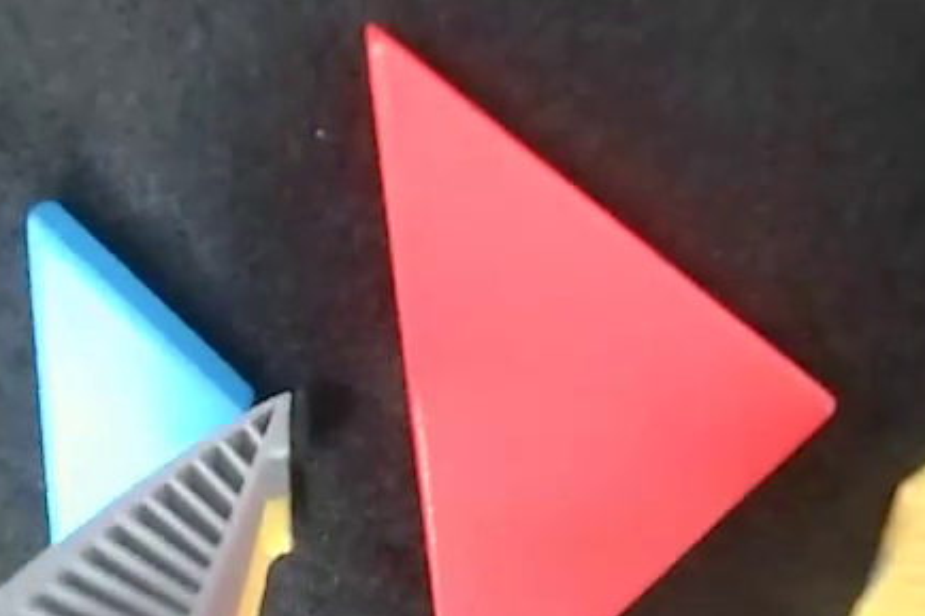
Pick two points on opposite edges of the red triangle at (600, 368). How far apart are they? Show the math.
True size ≈ 4.3 cm
Opposite edges: (405, 392), (775, 347)
Apparent size = √((775 − 405)² + (392 − 347)²) = 373 px
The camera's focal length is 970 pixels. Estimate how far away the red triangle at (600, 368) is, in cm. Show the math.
Distance from the camera = focal length × true size / apparent size = 970 × 4.3 / 373 = 11.2 cm
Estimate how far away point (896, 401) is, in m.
0.12
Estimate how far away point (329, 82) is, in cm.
10.8
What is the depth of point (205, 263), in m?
0.12
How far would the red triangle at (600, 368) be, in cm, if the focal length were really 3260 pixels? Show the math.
Distance from the camera = focal length × true size / apparent size = 3260 × 4.3 / 373 = 37.6 cm
